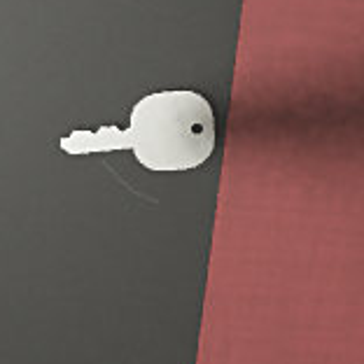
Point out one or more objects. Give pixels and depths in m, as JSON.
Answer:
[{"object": "key", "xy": [157, 131], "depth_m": 0.289}]

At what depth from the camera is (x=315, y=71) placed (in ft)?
0.940

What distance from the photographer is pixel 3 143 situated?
0.951 ft

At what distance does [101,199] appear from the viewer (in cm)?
30.0

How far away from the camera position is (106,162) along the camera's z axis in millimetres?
295

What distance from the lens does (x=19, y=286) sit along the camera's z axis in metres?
0.310

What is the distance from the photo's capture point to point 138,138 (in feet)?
0.948
